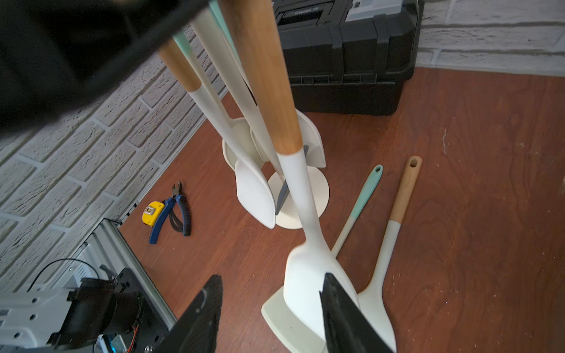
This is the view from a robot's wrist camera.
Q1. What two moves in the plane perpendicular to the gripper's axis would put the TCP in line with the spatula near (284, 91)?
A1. right by 0.5 cm, then up by 7.8 cm

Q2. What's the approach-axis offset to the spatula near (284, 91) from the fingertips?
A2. 3.8 cm

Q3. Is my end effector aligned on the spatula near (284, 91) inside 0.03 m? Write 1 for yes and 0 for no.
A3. 0

